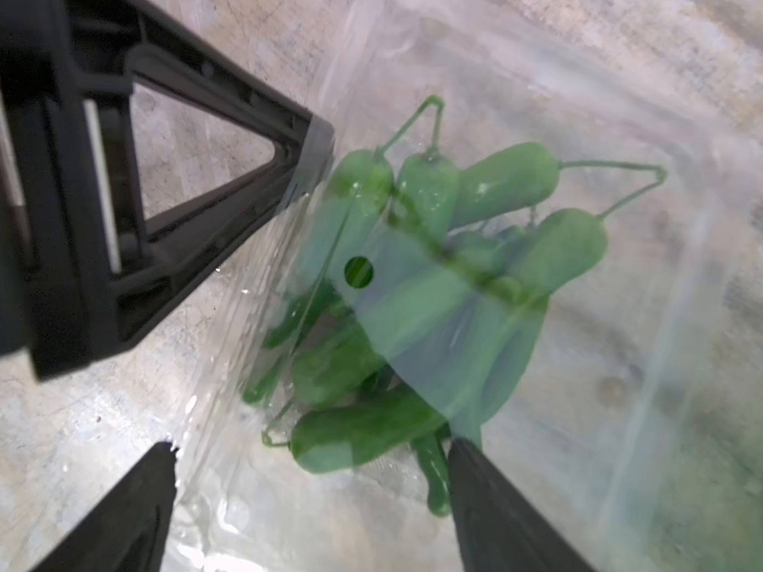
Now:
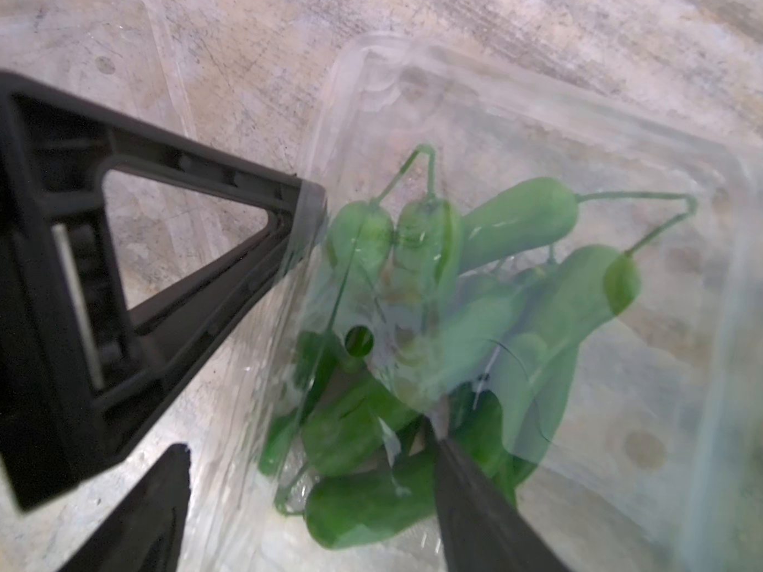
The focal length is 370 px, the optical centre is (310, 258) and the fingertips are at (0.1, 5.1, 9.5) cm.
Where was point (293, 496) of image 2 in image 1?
[279, 426]
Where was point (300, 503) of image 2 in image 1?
[285, 435]
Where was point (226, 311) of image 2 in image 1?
[233, 228]
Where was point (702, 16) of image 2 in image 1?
[700, 13]
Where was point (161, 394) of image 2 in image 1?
[170, 294]
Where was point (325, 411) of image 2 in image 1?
[314, 347]
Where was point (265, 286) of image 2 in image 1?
[269, 213]
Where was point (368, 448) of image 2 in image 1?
[354, 380]
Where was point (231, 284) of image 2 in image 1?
[237, 206]
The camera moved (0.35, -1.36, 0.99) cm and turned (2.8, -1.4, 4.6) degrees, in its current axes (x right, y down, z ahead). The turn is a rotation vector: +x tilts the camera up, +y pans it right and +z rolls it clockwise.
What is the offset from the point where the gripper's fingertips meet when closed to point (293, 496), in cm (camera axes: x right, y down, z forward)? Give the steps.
Same point in image 1: (279, 426)
Lens distortion: small
Corrected for the turn = (279, 426) rotated by (-2.8, 1.4, -4.6) degrees = (302, 450)
Shift in y = 450 − 496 = -46 px
Pixels from centre = 450 − 258 = 192 px
Depth = (focal length × move down − pixels from centre × move ahead) ÷ shift = (370 × (-1.36) − 192 × 0.99) ÷ (-46) = (-503.2 − 190.08) ÷ (-46) = -693.28 ÷ (-46) = 15.1 cm
Right of the camera ≈ -0.7 cm
Down from the camera ≈ 9.1 cm
Offset = (right, down, depth) − fingertips = (-0.7, 9.1, 15.1) − (0.1, 5.1, 9.5) = (-0.8, 4.0, 5.6) cm
Between the fingers? no
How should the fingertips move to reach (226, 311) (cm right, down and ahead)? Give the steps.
Same point in image 1: (233, 228)
Lens distortion: small, but non-square pixels can throw off triangulation
Depth by eye ≈ 9.3 cm
Right of the camera = (x − centre x) × depth ÷ focal length = (226 − 310) × 9.3 ÷ 370 = -2.1 cm
Down from the camera = (y − centre y) × depth ÷ focal length = (311 − 258) × 9.3 ÷ 370 = 1.3 cm
Offset = (right, down, depth) − fingertips = (-2.1, 1.3, 9.3) − (0.1, 5.1, 9.5) = (-2.2, -3.8, -0.2) cm
Between the fingers? no
